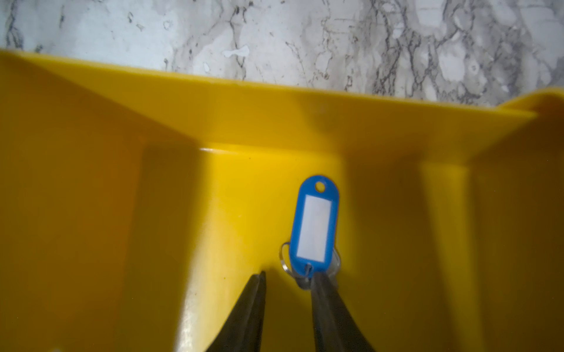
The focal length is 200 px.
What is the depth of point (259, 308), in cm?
8.2
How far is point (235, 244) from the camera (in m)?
0.103
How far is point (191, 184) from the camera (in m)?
0.104
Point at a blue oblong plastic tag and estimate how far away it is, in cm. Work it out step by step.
Position in the image: (312, 242)
Opposite edges: (293, 222), (335, 229)
Size in the image = √((335 - 293)² + (229 - 222)²) = 43 px
True size ≈ 2.2 cm
Depth = focal length · true size / size in the image = 200 · 2.2 / 43 = 10.2 cm
